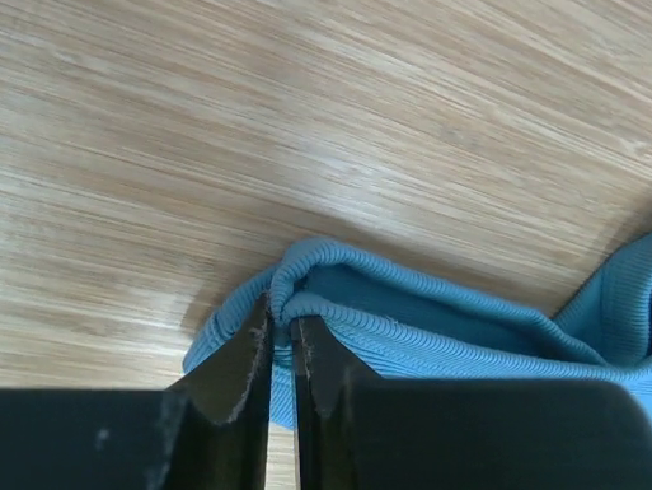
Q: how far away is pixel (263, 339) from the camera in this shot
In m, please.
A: 0.104m, roughly.
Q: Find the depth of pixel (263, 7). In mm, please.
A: Roughly 125mm.
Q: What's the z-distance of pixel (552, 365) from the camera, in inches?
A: It's roughly 7.3in from the lens.
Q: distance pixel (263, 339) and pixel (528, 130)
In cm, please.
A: About 11.3cm apart.
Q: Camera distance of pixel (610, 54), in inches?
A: About 6.3in.
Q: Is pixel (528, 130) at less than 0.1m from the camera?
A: No.
